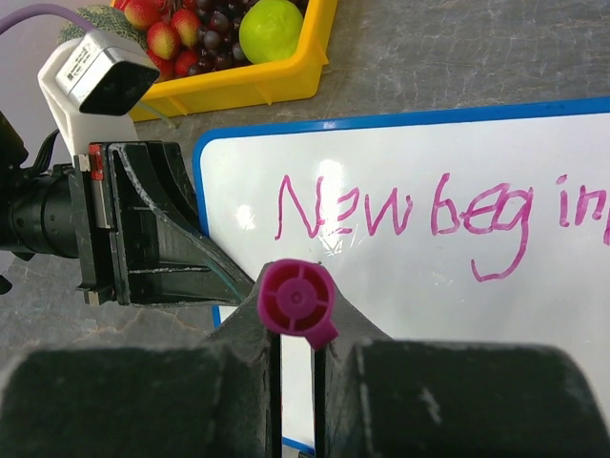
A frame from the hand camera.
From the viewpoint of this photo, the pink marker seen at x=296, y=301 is 78mm away.
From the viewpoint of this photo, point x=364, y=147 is 181mm away.
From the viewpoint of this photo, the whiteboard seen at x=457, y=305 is 178mm away.
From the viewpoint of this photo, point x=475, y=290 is 173mm away.
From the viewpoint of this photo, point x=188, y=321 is 358mm away.
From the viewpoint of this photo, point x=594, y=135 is 140mm away.
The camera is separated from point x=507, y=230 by 160mm.
